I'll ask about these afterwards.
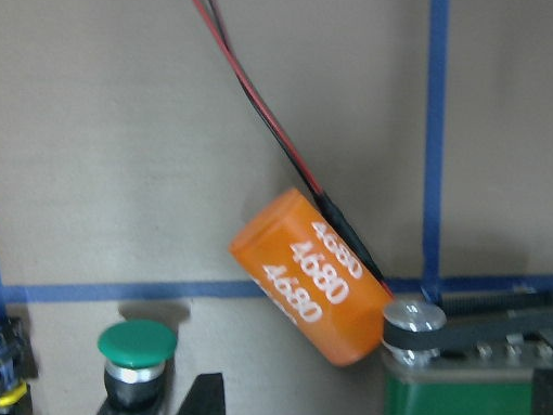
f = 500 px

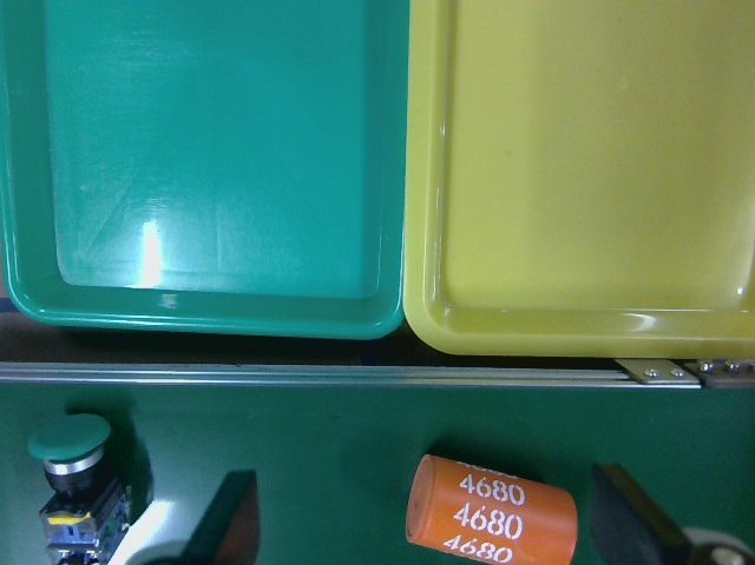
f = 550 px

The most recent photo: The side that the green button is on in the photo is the left.
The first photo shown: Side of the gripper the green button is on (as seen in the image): left
